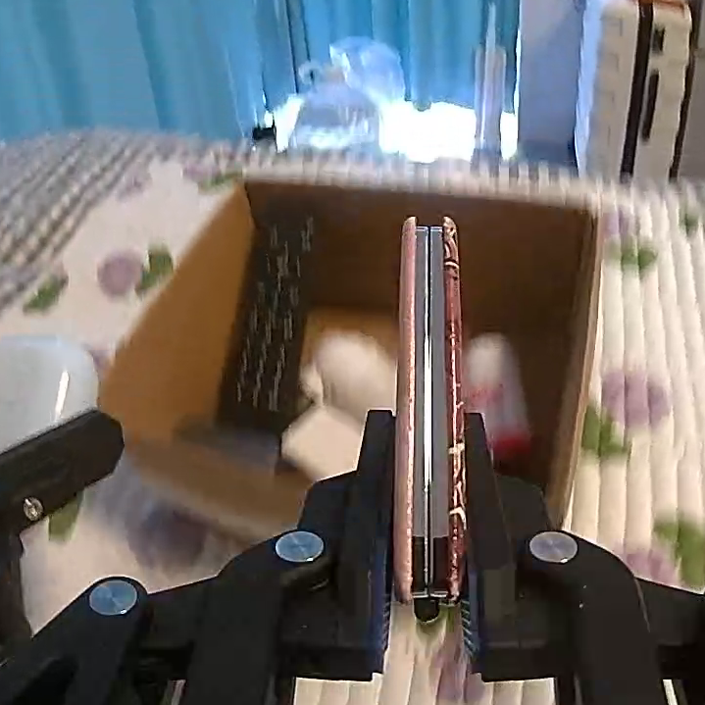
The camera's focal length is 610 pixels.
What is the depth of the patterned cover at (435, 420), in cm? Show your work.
Physical size ≈ 1.0 cm
Edge pixels: (398, 420), (465, 421)
Size in pixels = √((465 - 398)² + (421 - 420)²) = 67 px
Distance = focal length × physical size / size in pixels = 610 × 1.0 / 67 = 9.1 cm
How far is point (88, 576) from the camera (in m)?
0.281
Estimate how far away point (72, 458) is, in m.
0.124
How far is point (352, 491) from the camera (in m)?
0.091
